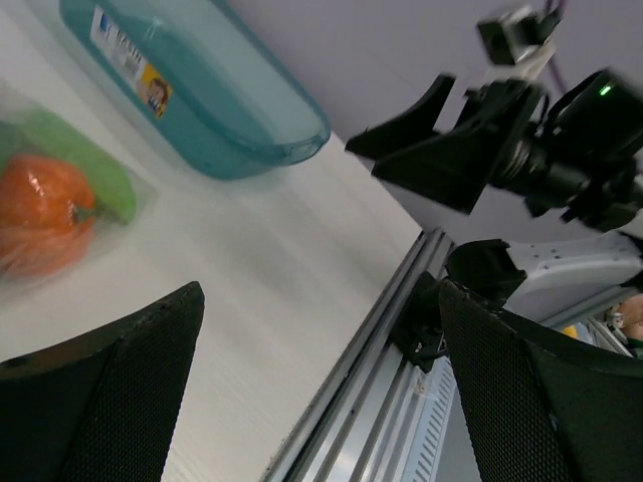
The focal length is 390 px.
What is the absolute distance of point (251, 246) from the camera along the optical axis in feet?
1.453

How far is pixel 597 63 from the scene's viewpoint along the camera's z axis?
0.585 meters

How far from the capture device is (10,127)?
0.278 meters

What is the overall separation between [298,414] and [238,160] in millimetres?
267

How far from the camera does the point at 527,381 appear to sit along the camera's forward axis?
8.7 cm

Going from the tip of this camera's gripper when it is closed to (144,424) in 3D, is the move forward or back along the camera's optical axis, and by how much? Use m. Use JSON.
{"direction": "back", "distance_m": 0.048}

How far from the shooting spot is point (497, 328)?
0.335 feet

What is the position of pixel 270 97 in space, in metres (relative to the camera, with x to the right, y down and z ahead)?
(-0.086, -0.231, 0.617)

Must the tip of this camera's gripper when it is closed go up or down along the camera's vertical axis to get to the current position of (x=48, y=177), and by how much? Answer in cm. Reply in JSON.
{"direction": "up", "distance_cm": 6.0}

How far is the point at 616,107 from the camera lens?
291 millimetres

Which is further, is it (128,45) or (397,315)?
(397,315)

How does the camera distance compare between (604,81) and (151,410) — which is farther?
(604,81)

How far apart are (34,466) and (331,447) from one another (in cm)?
32.4

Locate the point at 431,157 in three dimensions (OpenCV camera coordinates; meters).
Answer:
(0.078, -0.064, 0.288)

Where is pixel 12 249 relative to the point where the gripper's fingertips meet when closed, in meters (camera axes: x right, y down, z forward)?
(-0.185, -0.014, 0.082)

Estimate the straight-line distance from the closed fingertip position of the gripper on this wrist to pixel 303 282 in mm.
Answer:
317

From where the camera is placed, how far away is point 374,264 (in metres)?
0.590

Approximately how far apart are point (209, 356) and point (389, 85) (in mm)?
650

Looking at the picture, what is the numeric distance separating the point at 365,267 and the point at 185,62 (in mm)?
412

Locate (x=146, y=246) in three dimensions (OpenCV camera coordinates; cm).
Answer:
(-16.2, 0.2, 35.4)

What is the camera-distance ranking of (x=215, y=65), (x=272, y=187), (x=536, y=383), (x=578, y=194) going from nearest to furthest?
(x=536, y=383), (x=578, y=194), (x=272, y=187), (x=215, y=65)

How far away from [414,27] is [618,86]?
20.45 inches

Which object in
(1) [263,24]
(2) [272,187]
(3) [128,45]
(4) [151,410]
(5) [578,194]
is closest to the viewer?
(4) [151,410]

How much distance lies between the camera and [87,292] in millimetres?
296

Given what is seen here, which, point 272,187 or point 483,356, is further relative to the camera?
point 272,187

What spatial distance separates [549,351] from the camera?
8.4 centimetres

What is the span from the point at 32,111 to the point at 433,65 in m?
0.640
